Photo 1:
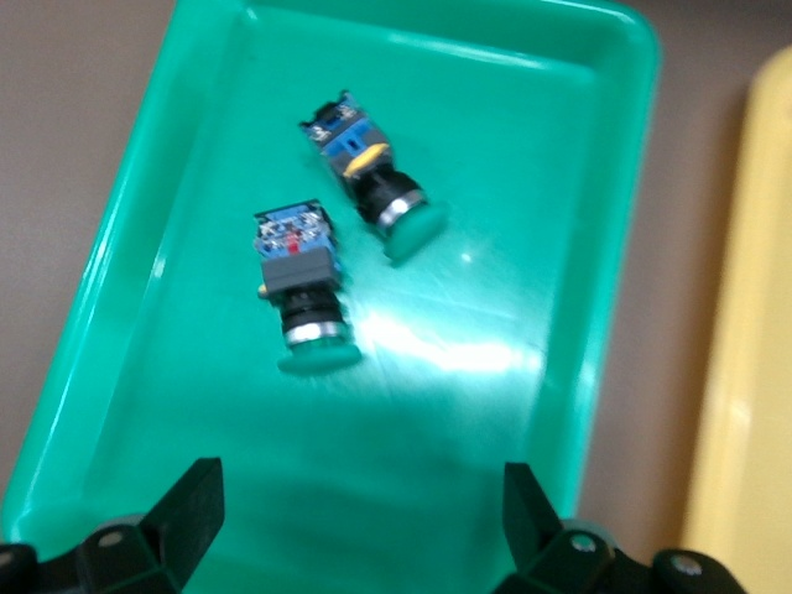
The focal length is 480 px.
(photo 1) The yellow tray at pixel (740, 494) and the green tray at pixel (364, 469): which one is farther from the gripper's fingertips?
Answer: The yellow tray.
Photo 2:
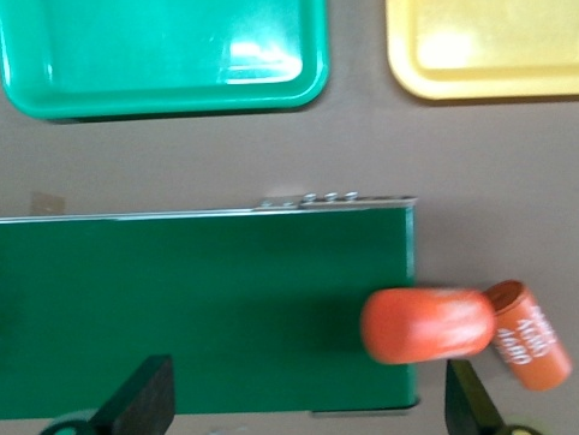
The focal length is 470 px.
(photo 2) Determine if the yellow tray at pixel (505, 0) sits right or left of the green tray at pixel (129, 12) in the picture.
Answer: Right.
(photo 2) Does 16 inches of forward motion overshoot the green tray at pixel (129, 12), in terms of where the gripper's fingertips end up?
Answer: Yes.
